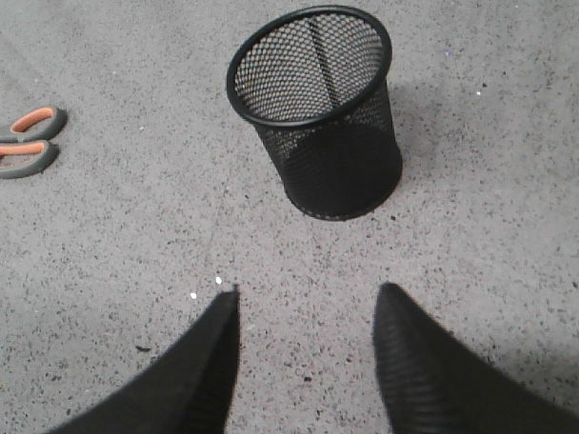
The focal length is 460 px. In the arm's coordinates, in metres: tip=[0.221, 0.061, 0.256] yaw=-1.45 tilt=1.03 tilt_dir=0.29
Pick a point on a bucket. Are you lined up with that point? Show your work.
Bucket: at (324, 120)
Going straight down, the gripper lands at: (393, 428)
Gap right in the image ≈ -0.002 m
Gap up in the image ≈ 0.114 m
Image right, in the arm's axes = (cos(yaw), sin(yaw)) = (cos(-1.45), sin(-1.45)) = (0.121, -0.993)
Image up, in the arm's axes = (-sin(yaw), cos(yaw)) = (0.993, 0.121)
Move = gap right · image right + gap up · image up = -0.002 · (0.121, -0.993) + 0.114 · (0.993, 0.121) = (0.113, 0.016) m
Goal = tip + move = (0.221, 0.061) + (0.113, 0.016) = (0.334, 0.077) m
Length of the move = √(0.113² + 0.016²) = 0.114 m
Lined up (within 0.02 m)? 0.114 ≥ 0.02, so no
